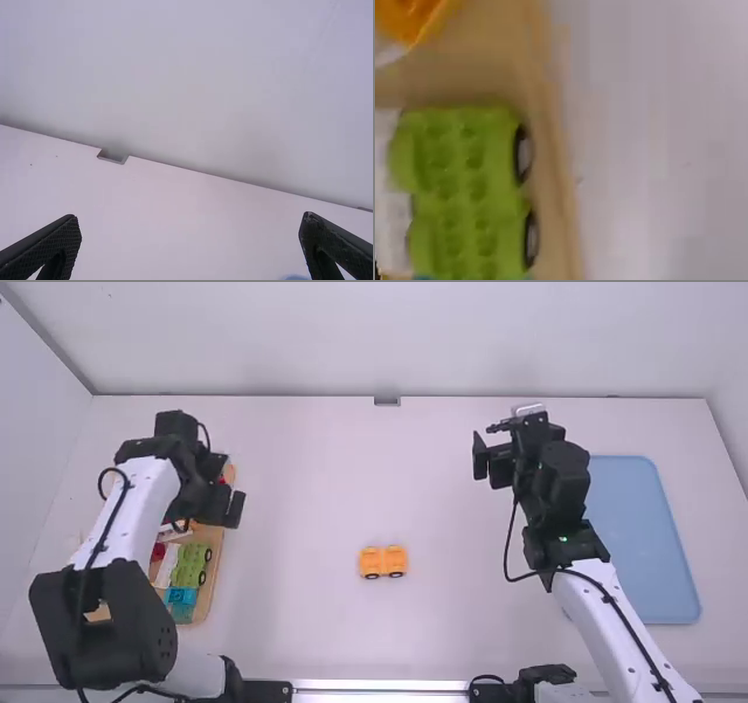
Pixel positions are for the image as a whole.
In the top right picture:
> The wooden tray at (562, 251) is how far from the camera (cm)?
26.2 cm
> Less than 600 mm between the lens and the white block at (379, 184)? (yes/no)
Yes
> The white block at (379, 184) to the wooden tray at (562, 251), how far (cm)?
10.1 cm
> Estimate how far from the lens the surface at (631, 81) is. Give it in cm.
21.8 cm
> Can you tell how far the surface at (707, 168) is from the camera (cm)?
23.1 cm
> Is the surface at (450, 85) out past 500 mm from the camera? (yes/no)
No
